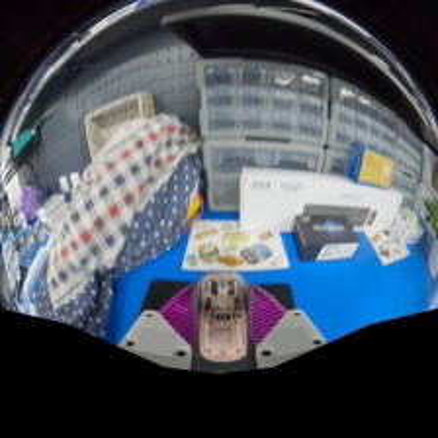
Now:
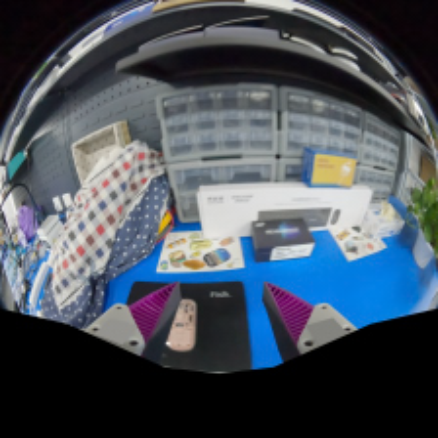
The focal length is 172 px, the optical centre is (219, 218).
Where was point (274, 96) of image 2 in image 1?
[326, 85]
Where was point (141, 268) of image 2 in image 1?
[162, 263]
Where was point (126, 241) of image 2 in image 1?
[145, 228]
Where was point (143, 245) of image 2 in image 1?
[167, 234]
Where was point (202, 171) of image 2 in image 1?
[244, 152]
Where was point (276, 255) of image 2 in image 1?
[323, 254]
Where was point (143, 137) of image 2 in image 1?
[172, 111]
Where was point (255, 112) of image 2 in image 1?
[306, 96]
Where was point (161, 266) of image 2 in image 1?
[187, 262]
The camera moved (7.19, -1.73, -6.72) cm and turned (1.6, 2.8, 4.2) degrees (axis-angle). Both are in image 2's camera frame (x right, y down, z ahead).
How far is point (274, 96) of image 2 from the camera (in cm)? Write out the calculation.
In image 1: (326, 85)
Lens distortion: too large to triangulate
Depth ~ 30.6 cm
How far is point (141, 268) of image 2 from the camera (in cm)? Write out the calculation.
In image 1: (162, 263)
Lens distortion: too large to triangulate
Depth ~ 39.6 cm
